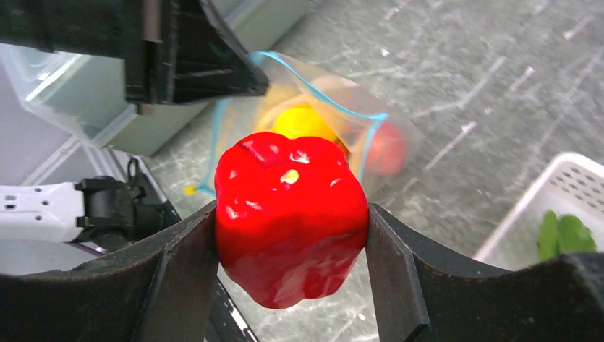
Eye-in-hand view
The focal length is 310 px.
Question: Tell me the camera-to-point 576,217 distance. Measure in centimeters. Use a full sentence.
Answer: The camera is separated from point 576,217 by 36.2 cm.

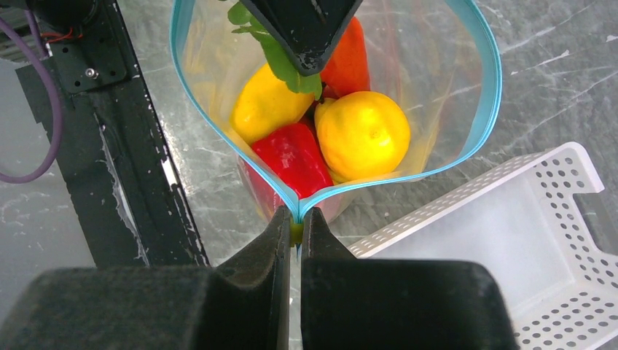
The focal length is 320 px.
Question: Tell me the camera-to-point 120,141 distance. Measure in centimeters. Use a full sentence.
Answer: The camera is separated from point 120,141 by 36.7 cm.

